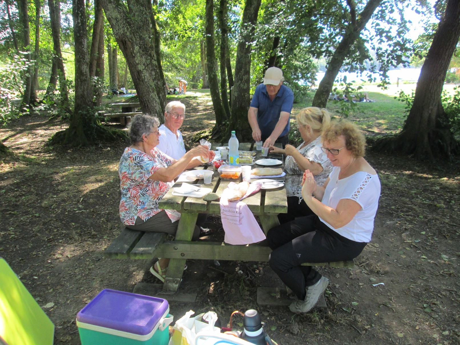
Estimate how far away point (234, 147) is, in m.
3.320
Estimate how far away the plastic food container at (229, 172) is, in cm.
297.5
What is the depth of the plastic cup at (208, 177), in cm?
278.5
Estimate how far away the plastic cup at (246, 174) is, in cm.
303.3
